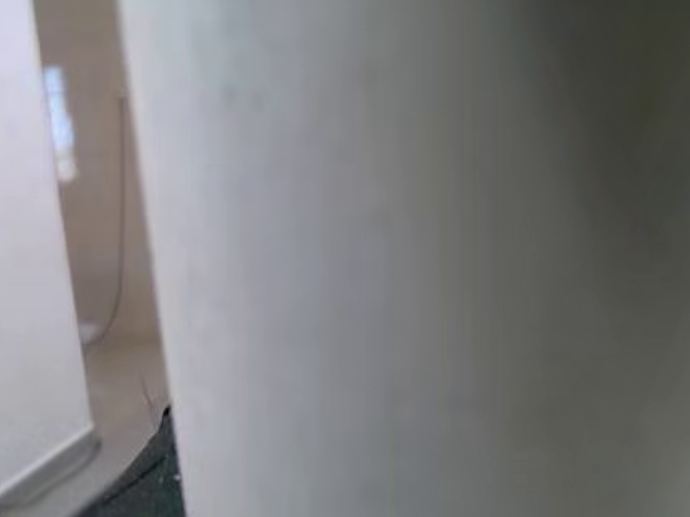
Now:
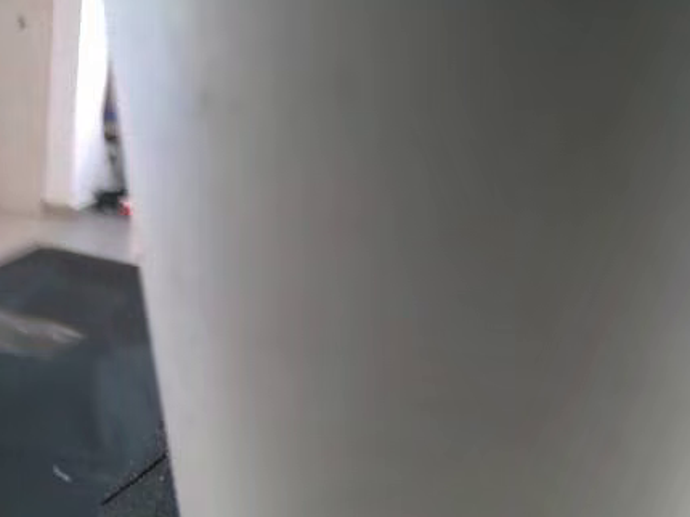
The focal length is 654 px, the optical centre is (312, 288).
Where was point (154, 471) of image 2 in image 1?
on the gripper
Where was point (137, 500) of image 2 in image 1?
on the gripper
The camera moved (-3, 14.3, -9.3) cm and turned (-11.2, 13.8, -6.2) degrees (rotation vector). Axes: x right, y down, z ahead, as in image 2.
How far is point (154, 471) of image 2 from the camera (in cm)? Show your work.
Match in image 1: it moves with the camera, so can't triangulate
Estimated depth ≈ 7.6 cm
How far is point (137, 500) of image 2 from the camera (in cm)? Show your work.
Match in image 1: it moves with the camera, so can't triangulate
Estimated depth ≈ 7.2 cm
